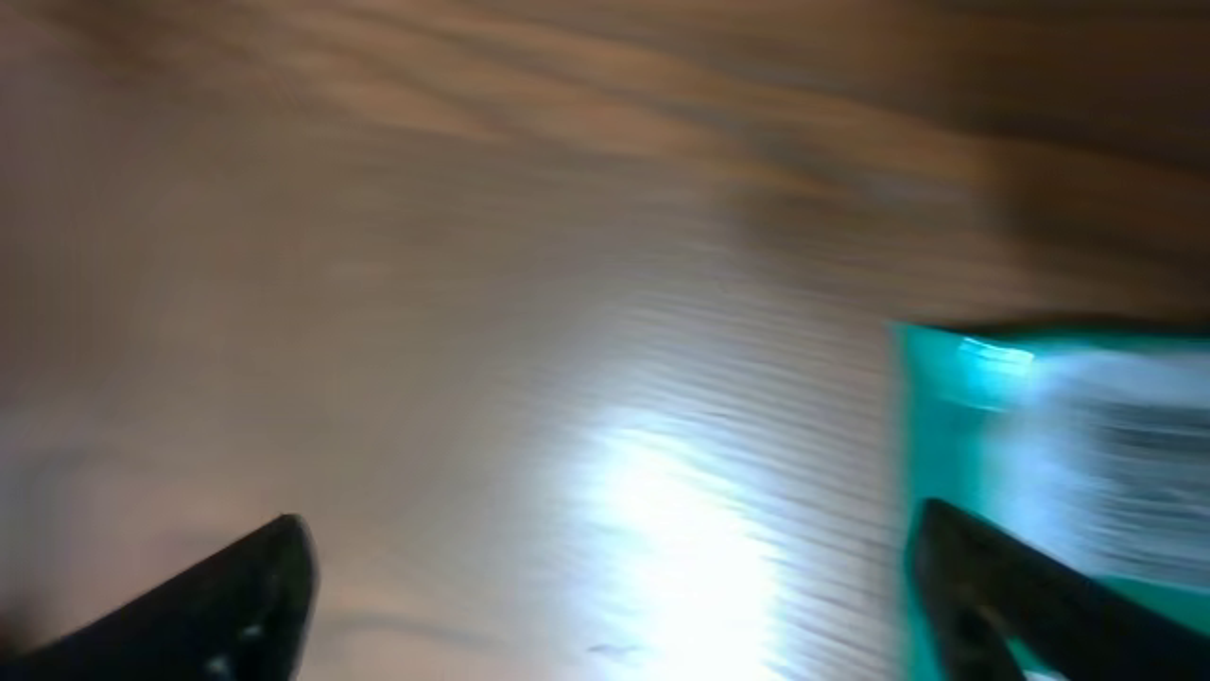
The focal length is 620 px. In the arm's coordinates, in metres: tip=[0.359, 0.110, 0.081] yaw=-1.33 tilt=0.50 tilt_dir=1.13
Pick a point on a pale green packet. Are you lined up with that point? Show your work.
Pale green packet: pixel (972, 375)
Spot straight below the gripper: (725, 423)
Error right in the image ≈ 0.061 m
Error up in the image ≈ 0.019 m
Image right, in the arm's axes = (cos(yaw), sin(yaw)) = (cos(-1.33), sin(-1.33)) = (0.238, -0.971)
Image up, in the arm's axes = (-sin(yaw), cos(yaw)) = (0.971, 0.238)
Move = error right × image right + error up × image up = 0.061 × (0.238, -0.971) + 0.019 × (0.971, 0.238) = (0.033, -0.055) m
Target = tip + move = (0.359, 0.110) + (0.033, -0.055) = (0.392, 0.055) m
Distance to move = √(0.033² + (-0.055)²) = 0.064 m
Lined up (within 0.02 m)? 0.064 ≥ 0.02, so no
